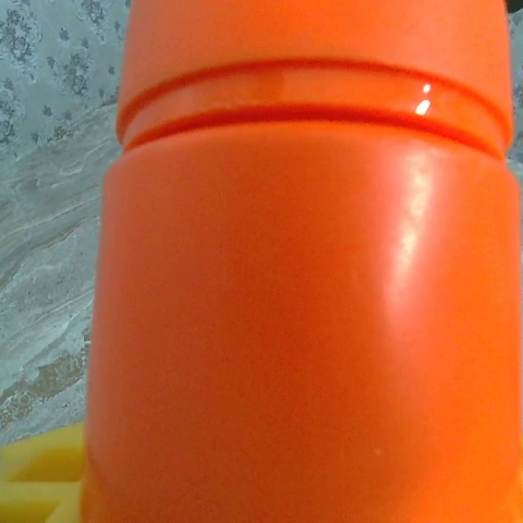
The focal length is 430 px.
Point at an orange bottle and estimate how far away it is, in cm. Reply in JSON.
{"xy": [305, 356], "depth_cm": 4.5}
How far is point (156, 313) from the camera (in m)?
0.05
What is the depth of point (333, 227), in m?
0.05
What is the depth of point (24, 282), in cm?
35.4
